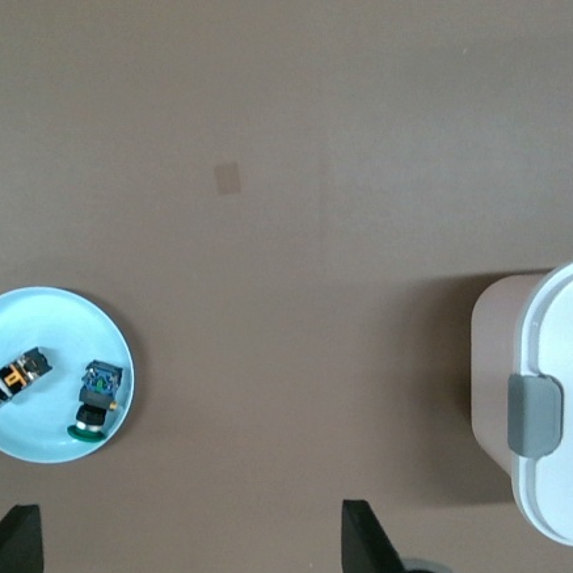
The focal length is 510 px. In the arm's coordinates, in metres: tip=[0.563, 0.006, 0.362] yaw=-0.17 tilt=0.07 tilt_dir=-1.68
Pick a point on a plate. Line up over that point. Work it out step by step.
Plate: at (58, 321)
Going straight down, the gripper lands at: (215, 325)
Gap right in the image ≈ -0.164 m
Gap up in the image ≈ 0.007 m
Image right, in the arm's axes = (cos(yaw), sin(yaw)) = (cos(-0.17), sin(-0.17)) = (0.986, -0.169)
Image up, in the arm's axes = (-sin(yaw), cos(yaw)) = (0.169, 0.986)
Move = gap right × image right + gap up × image up = -0.164 × (0.986, -0.169) + 0.007 × (0.169, 0.986) = (-0.161, 0.035) m
New position = tip + move = (0.563, 0.006) + (-0.161, 0.035) = (0.402, 0.041) m
Length of the move = √((-0.161)² + 0.035²) = 0.165 m
Lined up before moving (within 0.02 m)? 0.165 ≥ 0.02, so no
